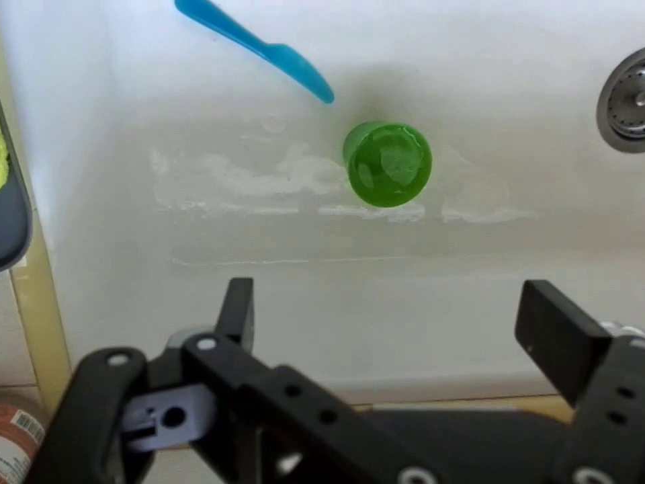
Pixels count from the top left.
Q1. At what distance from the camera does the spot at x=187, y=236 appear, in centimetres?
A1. It's about 51.0 centimetres away.

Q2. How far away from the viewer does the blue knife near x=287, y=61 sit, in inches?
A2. 18.5 inches, roughly.

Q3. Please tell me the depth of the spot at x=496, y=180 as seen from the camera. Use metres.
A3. Roughly 0.548 metres.

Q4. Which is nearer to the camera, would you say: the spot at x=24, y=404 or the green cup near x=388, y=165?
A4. Looks like the spot at x=24, y=404.

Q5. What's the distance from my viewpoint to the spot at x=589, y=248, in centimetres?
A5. I'd say 59.0 centimetres.

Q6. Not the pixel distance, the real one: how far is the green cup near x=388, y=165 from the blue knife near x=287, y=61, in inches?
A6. Somewhere around 5.5 inches.

